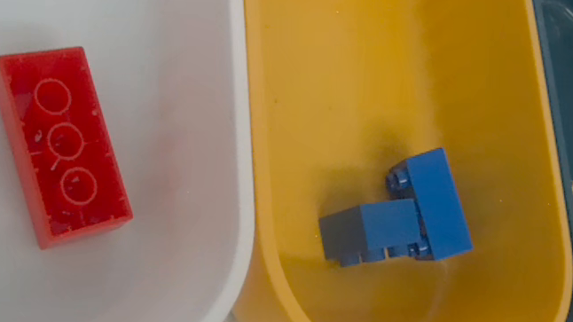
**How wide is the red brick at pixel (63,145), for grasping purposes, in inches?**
1.3 in

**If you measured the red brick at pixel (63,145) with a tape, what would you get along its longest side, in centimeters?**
6.5 cm

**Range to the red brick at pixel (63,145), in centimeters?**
21.6 cm

